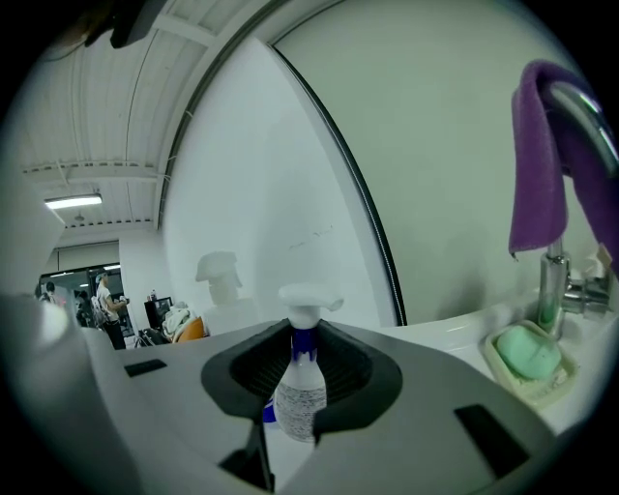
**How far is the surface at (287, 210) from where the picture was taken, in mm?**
313 millimetres.

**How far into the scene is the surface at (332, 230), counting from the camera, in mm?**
I'd say 262 millimetres.

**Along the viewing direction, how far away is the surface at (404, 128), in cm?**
Around 27.9 centimetres.

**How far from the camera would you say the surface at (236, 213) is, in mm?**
Roughly 426 millimetres.

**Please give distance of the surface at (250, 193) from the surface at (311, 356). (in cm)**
It's about 40.7 centimetres.

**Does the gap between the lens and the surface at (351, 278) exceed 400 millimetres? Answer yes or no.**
No

